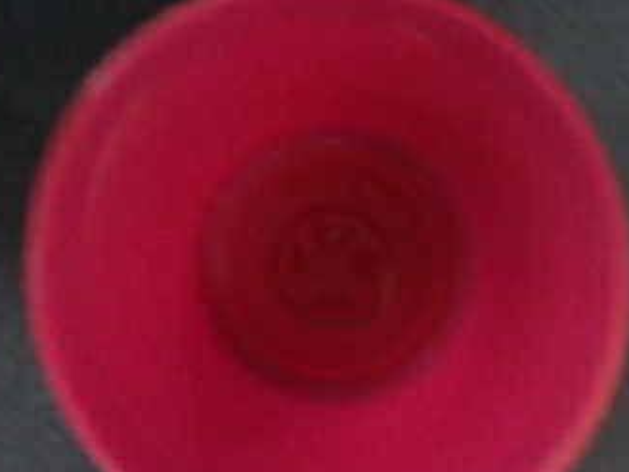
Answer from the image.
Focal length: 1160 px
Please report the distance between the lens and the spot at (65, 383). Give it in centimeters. 15 cm
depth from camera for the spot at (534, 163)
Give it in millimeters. 165 mm
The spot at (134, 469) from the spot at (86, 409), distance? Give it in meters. 0.01 m
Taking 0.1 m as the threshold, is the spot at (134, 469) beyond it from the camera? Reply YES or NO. YES
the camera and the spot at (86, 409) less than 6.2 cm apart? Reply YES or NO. NO
